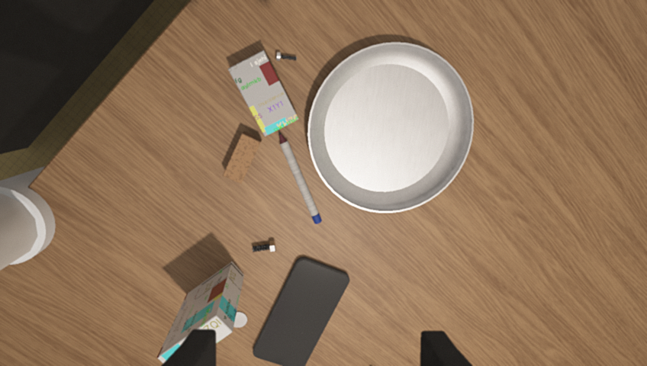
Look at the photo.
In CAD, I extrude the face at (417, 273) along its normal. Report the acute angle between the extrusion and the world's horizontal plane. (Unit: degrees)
90°
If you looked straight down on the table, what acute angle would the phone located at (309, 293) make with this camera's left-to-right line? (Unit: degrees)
64°
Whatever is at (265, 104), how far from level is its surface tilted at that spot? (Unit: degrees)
0°
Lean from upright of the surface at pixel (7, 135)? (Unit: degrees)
0°
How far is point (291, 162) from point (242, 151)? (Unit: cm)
6 cm
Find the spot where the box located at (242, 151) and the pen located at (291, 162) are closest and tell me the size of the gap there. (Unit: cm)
2 cm
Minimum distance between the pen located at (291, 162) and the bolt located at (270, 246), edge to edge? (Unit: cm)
5 cm
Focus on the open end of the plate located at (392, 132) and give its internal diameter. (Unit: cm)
19 cm
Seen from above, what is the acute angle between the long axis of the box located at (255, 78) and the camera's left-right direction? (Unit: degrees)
64°
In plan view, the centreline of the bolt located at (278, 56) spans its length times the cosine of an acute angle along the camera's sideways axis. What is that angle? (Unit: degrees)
7°
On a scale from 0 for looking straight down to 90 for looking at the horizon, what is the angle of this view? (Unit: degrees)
16°
